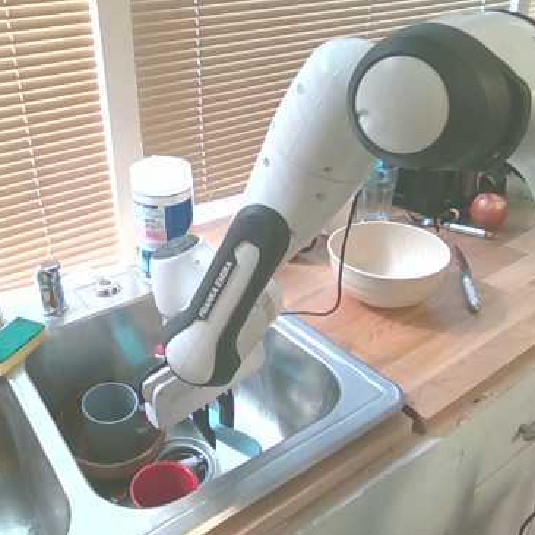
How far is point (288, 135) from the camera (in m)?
0.553
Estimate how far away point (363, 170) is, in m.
0.556
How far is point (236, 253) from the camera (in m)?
0.594
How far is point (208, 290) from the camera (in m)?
0.623
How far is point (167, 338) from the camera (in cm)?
67.8
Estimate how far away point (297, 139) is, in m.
0.545
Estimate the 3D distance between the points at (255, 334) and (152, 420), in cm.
23.0
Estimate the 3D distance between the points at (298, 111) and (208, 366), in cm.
30.0
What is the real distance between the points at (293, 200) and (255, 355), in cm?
39.3
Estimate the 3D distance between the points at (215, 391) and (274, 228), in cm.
38.2
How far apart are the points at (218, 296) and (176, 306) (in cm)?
16.0
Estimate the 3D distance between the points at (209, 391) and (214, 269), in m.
0.309
